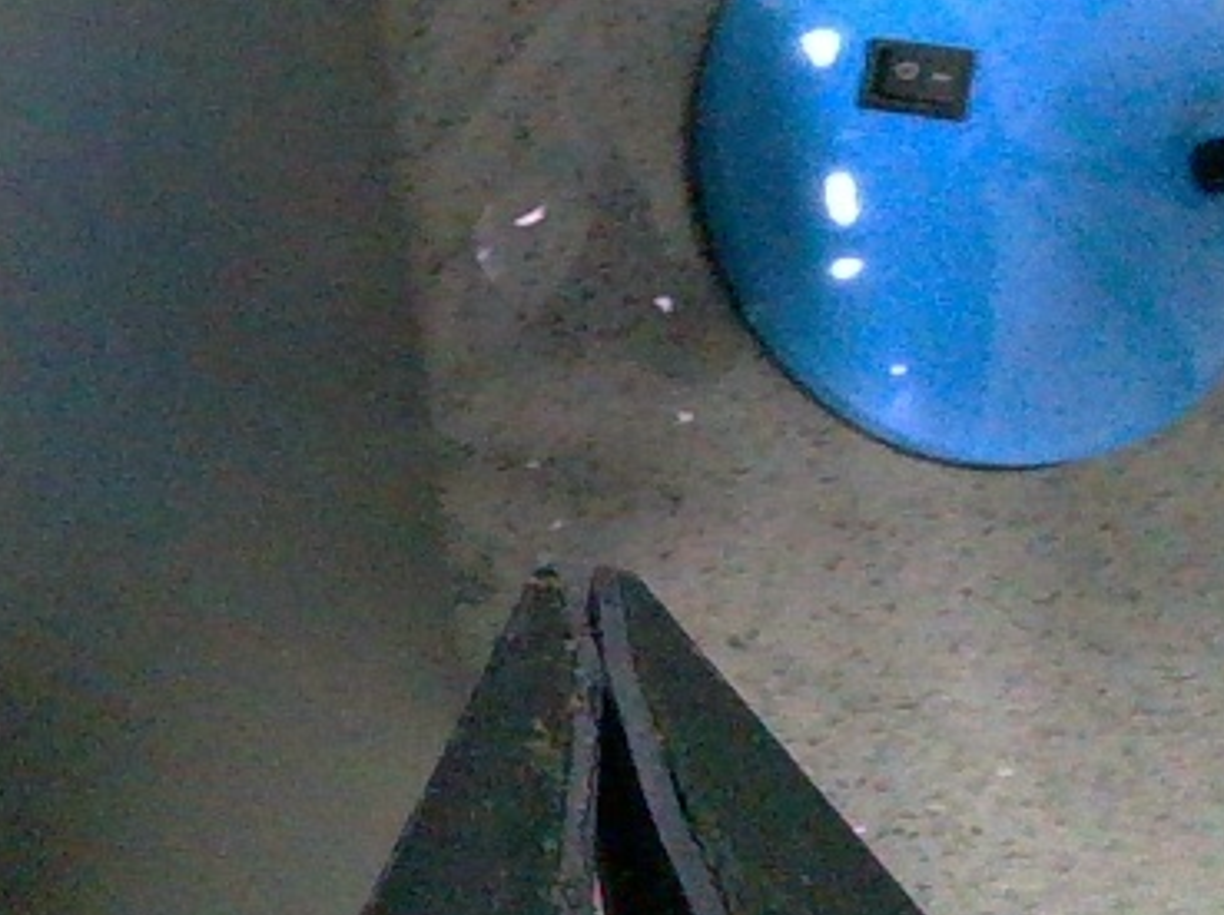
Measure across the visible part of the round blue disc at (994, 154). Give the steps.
True size: about 10.6 cm
Opposite edges: (694, 154), (1189, 154)
Size in pixels = 1189 - 694 = 495 px
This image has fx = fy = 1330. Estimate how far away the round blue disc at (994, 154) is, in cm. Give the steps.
Depth = focal length * true size / size in pixels = 1330 * 10.6 / 495 = 28.5 cm
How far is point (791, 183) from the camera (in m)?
0.277
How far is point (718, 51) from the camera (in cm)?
28.8
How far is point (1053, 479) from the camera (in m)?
0.301
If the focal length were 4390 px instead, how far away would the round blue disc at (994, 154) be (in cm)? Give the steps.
Depth = focal length * true size / size in pixels = 4390 * 10.6 / 495 = 94.0 cm
